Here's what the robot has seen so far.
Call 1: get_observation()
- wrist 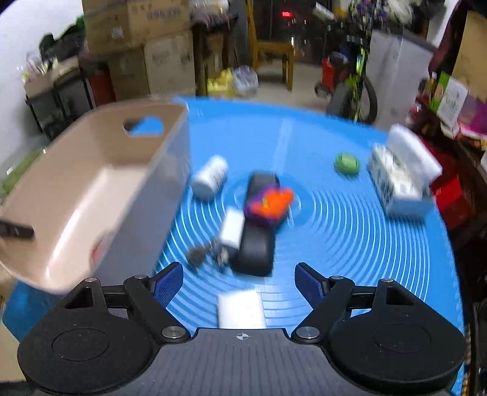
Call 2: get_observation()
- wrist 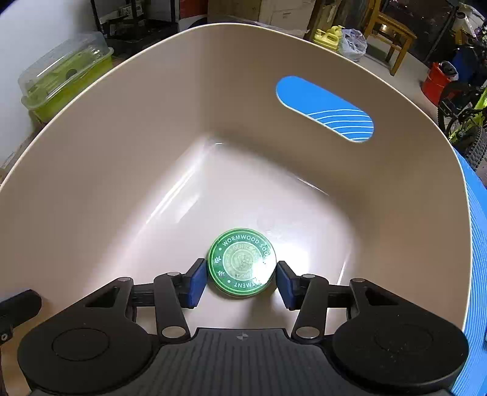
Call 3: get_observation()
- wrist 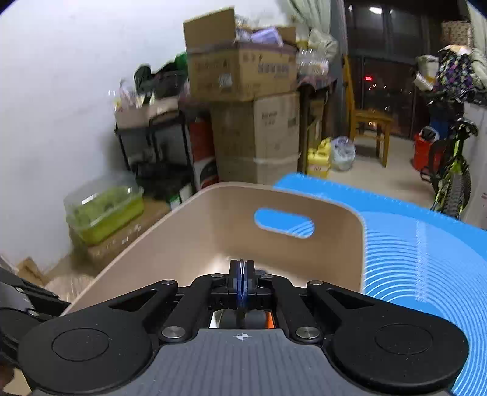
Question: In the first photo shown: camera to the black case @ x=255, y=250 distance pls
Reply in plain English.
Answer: The picture puts the black case @ x=255, y=250 at a depth of 0.263 m.

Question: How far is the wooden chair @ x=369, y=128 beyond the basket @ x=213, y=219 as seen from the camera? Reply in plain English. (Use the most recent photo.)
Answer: How much farther the wooden chair @ x=369, y=128 is than the basket @ x=213, y=219 from the camera: 1.672 m.

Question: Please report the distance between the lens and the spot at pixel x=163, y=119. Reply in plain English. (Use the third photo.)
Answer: The distance from the camera to the spot at pixel x=163, y=119 is 0.831 m.

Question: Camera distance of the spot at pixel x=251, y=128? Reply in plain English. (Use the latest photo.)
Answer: The distance from the camera to the spot at pixel x=251, y=128 comes out to 0.869 m.

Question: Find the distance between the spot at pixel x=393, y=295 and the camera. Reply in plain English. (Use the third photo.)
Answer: The distance from the camera to the spot at pixel x=393, y=295 is 0.256 m.

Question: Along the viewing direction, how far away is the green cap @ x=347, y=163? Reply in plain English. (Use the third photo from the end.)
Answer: The depth at the green cap @ x=347, y=163 is 0.374 m.

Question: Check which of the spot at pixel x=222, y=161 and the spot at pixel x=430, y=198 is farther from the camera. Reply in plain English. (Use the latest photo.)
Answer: Of the spot at pixel x=222, y=161 and the spot at pixel x=430, y=198, the more distant from the viewpoint is the spot at pixel x=430, y=198.

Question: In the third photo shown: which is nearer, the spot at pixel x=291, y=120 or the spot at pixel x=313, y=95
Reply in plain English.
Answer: Between the spot at pixel x=291, y=120 and the spot at pixel x=313, y=95, the one closer to the camera is the spot at pixel x=291, y=120.

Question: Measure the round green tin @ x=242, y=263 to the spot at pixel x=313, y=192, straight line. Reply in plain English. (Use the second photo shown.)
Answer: Measured in 3D, the distance from the round green tin @ x=242, y=263 to the spot at pixel x=313, y=192 is 0.101 m.

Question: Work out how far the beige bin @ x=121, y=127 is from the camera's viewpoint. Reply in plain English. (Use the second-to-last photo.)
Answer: Seen from the camera, the beige bin @ x=121, y=127 lies at a depth of 0.117 m.

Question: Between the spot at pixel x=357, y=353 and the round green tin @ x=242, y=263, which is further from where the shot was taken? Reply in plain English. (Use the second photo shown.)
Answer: Between the round green tin @ x=242, y=263 and the spot at pixel x=357, y=353, the more distant from the lens is the round green tin @ x=242, y=263.

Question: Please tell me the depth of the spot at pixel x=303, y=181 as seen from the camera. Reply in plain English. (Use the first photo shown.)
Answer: The spot at pixel x=303, y=181 lies at roughly 0.368 m from the camera.

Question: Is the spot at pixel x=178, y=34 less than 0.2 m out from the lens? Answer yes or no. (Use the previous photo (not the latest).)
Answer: Yes.

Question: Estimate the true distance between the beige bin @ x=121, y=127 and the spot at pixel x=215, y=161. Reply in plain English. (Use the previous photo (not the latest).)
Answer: In the real scene, the beige bin @ x=121, y=127 and the spot at pixel x=215, y=161 are separated by 0.104 m, point to point.

